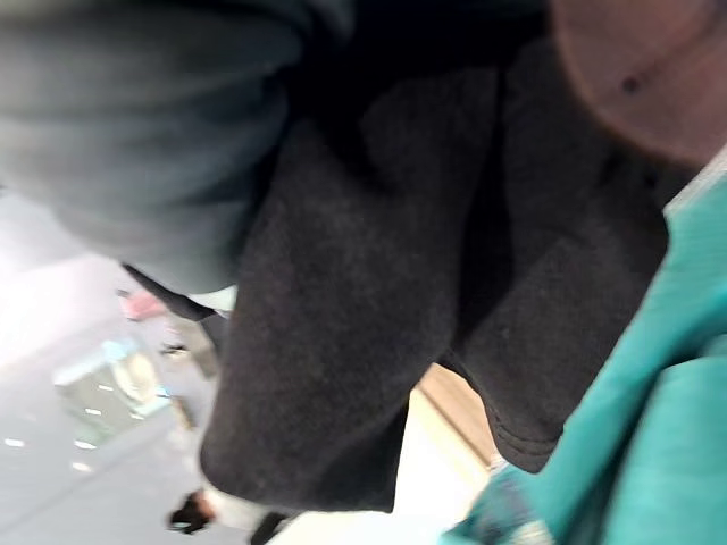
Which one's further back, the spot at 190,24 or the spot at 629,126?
The spot at 629,126

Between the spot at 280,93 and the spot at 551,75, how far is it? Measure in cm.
Roughly 5.7 cm

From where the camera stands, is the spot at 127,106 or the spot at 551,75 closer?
The spot at 127,106

